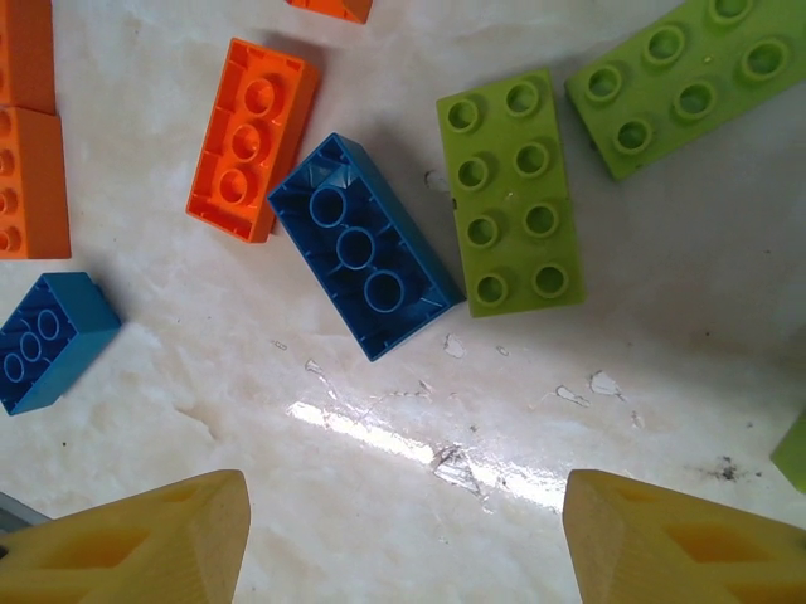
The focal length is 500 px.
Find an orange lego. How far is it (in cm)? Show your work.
Location: (265, 100)
Endpoints: (208, 130), (295, 156)
Apparent size = √((295 − 208)² + (156 − 130)²) = 91 px
True size ≈ 3.4 cm
Depth = focal length × true size / apparent size = 500 × 3.4 / 91 = 18.7 cm
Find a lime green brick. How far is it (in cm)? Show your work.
Location: (513, 214)
Endpoints: (492, 84), (529, 309)
Apparent size = √((529 − 492)² + (309 − 84)²) = 228 px
True size ≈ 6.2 cm
Depth = focal length × true size / apparent size = 500 × 6.2 / 228 = 13.6 cm
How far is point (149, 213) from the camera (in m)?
0.207
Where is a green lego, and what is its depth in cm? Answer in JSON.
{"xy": [718, 57], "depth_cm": 12.2}
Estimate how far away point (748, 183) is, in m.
0.131
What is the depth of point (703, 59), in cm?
12.3
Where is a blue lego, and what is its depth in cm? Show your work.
Location: (387, 283)
Endpoints: (303, 159), (417, 328)
Apparent size = √((417 − 303)² + (328 − 159)²) = 204 px
True size ≈ 6.3 cm
Depth = focal length × true size / apparent size = 500 × 6.3 / 204 = 15.4 cm
